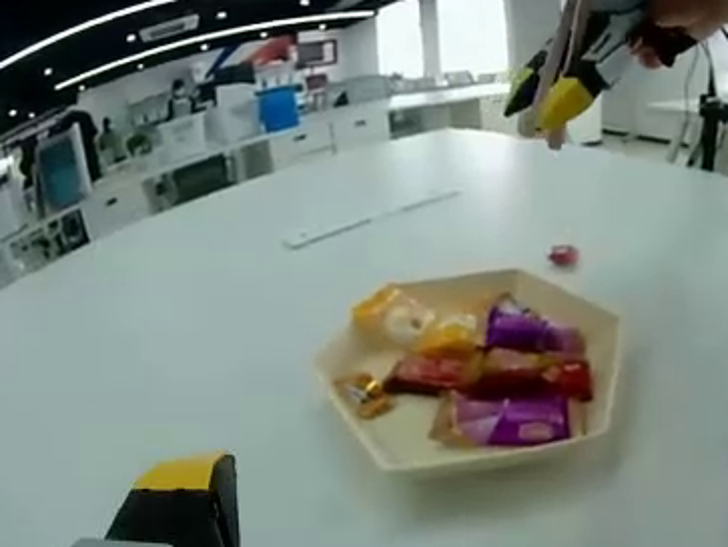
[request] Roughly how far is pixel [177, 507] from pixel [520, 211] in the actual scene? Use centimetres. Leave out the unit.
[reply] 57.2
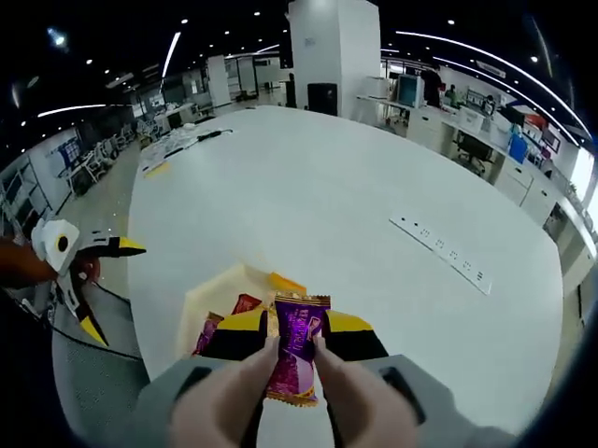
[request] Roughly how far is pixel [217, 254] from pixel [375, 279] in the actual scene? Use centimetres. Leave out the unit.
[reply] 29.8
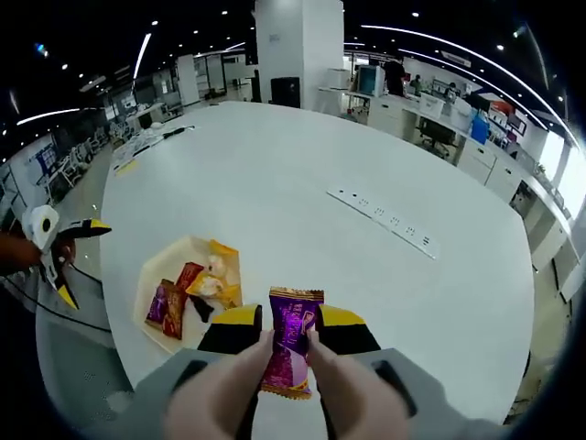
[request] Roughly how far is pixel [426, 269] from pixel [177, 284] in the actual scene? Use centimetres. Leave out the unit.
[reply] 44.3
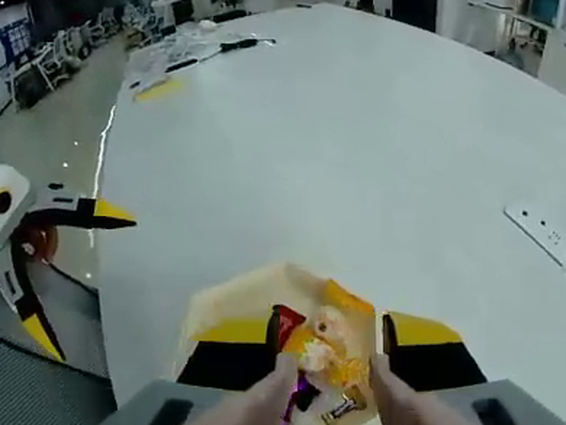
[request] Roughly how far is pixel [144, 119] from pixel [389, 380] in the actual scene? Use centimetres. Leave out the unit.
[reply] 78.9
